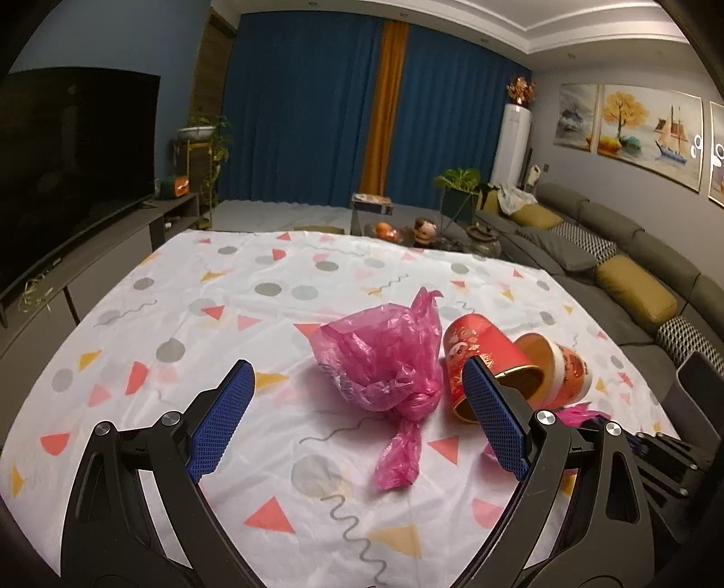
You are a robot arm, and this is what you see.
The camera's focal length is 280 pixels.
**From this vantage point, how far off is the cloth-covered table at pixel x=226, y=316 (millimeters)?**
approx. 263 millimeters

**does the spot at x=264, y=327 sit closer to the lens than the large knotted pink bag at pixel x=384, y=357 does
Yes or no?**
no

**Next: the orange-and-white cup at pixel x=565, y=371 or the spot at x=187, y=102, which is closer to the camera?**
the orange-and-white cup at pixel x=565, y=371

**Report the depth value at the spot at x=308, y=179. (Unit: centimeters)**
approx. 288.0 centimeters

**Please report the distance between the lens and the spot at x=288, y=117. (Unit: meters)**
approx. 2.503 meters

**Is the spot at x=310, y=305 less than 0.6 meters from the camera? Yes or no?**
yes

